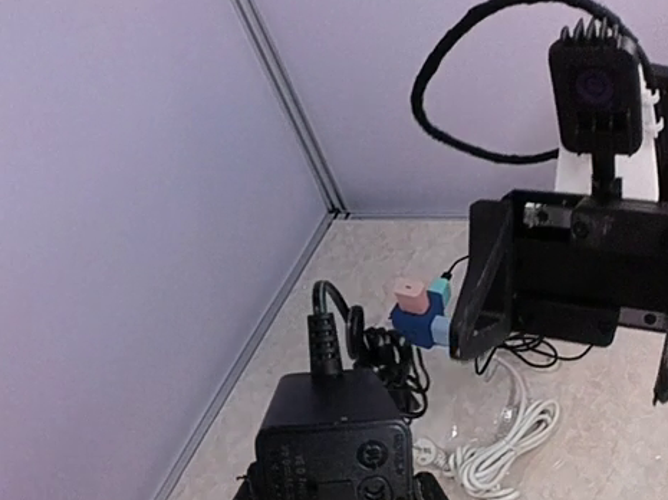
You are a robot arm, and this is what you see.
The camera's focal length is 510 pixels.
(1) Looking at this photo, what's the depth of pixel [299, 214] in millimeters? Roughly is fine.
Solution: 1076 mm
(2) How far back from the lens is the pinkish adapter at [415, 308] in millimeters? Roughly is fine.
Solution: 710 mm
(3) So is the plug at [338, 450] further from the camera than 150 mm, would you say? (yes/no)
Solution: no
(4) Hey, which is nearer the camera, pixel [198, 244] or pixel [334, 151]?
Solution: pixel [198, 244]
(5) Check whether the distance from the camera to pixel [148, 355] is below 1000 mm. (yes/no)
Solution: yes
(6) pixel [341, 183] further from lens than pixel [356, 302]
(yes/no)
Solution: yes
(7) camera to pixel [313, 427] distance pls
Measure in millimeters. Roughly is fine.
Solution: 78 mm
(8) Tell me the distance between the plug at [338, 450] and pixel [334, 151]. Measure in millimeters. Roughly is fine.
Solution: 1045 mm
